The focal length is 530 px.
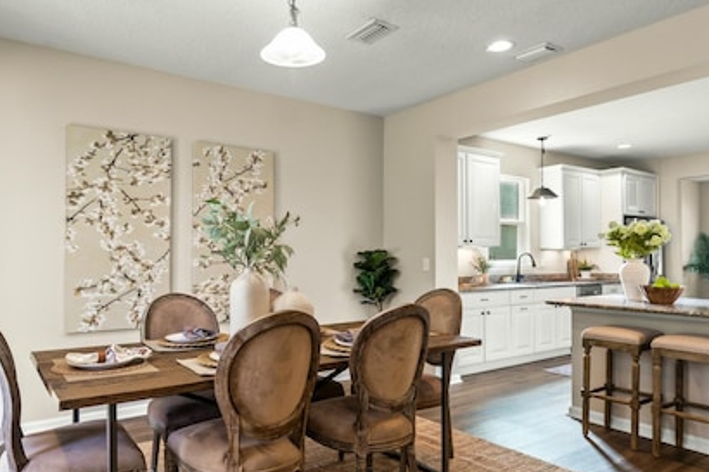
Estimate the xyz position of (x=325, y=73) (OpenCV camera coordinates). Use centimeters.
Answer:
(-25, -133, 441)

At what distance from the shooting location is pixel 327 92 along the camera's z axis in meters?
4.91

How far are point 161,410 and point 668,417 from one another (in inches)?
131

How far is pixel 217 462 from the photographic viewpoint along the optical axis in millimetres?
1964

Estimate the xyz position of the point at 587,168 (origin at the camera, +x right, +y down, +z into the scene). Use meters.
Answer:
(3.26, -0.94, 7.94)

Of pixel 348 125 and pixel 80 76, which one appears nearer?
pixel 80 76

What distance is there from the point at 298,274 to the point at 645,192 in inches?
229

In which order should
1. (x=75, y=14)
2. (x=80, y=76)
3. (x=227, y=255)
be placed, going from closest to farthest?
1. (x=227, y=255)
2. (x=75, y=14)
3. (x=80, y=76)

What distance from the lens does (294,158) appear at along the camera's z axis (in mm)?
5071

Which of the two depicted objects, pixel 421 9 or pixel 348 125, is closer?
pixel 421 9

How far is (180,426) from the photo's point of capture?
2.48 m

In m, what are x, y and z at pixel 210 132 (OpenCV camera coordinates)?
(-1.24, -0.88, 4.48)

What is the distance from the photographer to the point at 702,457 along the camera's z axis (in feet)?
11.5

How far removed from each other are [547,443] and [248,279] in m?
2.44

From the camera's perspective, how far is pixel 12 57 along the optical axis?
3.53 m

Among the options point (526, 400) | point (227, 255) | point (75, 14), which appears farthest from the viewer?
point (526, 400)

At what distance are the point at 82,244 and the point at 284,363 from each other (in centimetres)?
250

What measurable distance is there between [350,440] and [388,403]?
0.24 m

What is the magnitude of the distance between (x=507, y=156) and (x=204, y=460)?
601 centimetres

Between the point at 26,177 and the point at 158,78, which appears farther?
the point at 158,78

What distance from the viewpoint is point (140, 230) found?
13.1 feet

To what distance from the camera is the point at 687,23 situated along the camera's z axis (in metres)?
3.48

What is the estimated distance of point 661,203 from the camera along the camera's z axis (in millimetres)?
8434
